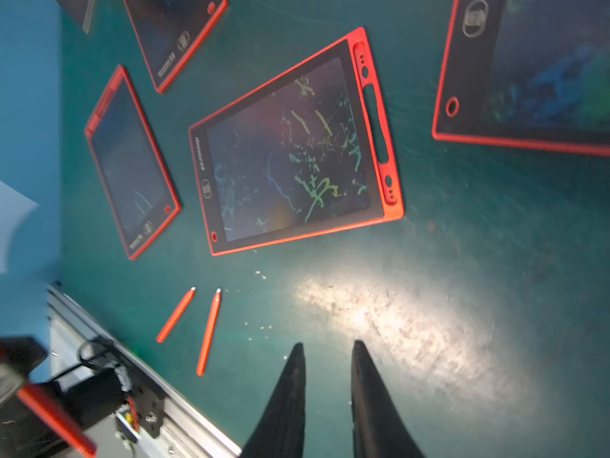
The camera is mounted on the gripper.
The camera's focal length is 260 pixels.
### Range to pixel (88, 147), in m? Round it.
Roughly 0.45 m from the viewpoint.

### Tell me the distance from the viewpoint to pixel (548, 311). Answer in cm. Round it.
It's roughly 15 cm from the lens.

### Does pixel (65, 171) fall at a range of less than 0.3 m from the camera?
no

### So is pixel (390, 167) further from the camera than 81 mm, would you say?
yes

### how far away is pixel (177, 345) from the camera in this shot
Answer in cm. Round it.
It's roughly 36 cm from the lens.

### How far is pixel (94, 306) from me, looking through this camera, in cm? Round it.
49 cm from the camera.

